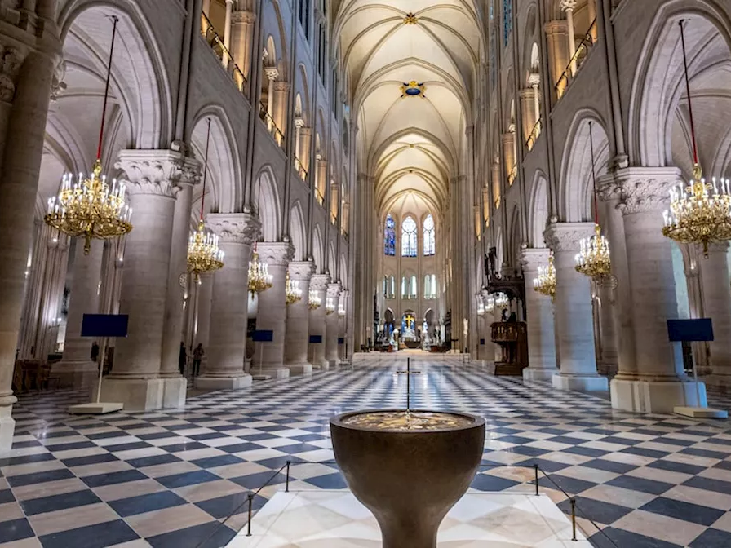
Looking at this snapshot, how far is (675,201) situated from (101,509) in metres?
7.84

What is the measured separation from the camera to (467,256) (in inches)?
1177

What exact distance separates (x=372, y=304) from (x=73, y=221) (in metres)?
34.7

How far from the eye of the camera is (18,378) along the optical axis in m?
11.1

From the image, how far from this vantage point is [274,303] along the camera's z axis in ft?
50.0

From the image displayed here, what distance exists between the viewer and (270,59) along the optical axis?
15.3 meters

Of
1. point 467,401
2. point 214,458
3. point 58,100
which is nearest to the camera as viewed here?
point 214,458

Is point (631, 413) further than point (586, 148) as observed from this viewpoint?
No

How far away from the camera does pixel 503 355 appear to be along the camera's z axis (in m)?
18.0

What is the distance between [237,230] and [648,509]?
10472 millimetres

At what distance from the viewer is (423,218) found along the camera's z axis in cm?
5831

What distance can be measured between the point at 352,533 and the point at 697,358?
59.5ft

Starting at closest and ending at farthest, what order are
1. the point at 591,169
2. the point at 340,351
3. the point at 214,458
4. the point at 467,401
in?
the point at 214,458
the point at 467,401
the point at 591,169
the point at 340,351

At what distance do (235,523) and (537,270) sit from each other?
13429mm

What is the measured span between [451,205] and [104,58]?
33.6 metres

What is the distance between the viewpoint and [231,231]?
11.8 metres

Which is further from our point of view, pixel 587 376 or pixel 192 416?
pixel 587 376

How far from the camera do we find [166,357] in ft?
28.4

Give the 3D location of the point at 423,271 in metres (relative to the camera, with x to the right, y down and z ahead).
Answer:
(7.23, -0.35, 56.88)

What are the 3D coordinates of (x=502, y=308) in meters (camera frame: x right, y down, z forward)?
(5.73, 1.43, 19.09)

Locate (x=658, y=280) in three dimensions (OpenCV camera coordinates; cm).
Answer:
(507, 11, 775)

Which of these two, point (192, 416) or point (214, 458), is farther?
point (192, 416)

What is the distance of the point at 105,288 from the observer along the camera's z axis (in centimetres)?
1877
